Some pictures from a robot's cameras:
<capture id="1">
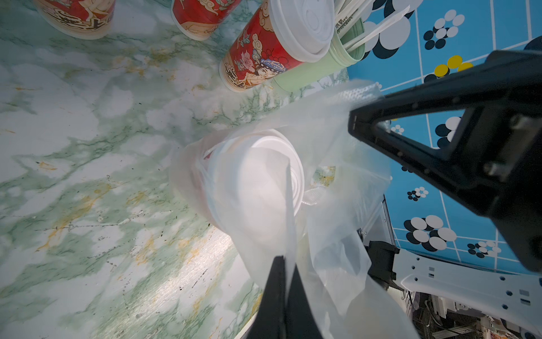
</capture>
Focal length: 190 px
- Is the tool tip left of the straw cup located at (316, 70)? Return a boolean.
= true
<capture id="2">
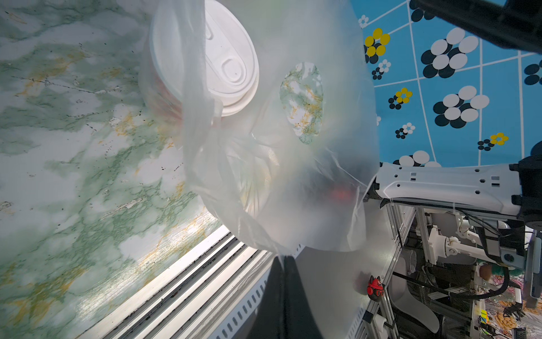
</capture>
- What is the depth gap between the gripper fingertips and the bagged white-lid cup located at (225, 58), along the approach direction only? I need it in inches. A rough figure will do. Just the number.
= 5
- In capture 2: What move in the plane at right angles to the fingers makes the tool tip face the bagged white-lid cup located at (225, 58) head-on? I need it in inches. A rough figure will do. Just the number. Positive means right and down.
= (-2, -3)
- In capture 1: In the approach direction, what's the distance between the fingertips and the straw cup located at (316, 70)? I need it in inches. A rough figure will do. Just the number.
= 13
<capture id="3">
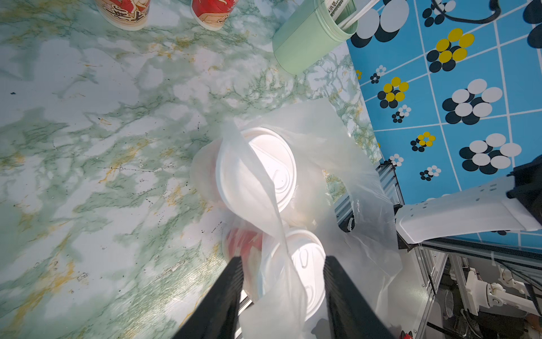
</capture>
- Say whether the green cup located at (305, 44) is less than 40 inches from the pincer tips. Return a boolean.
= true
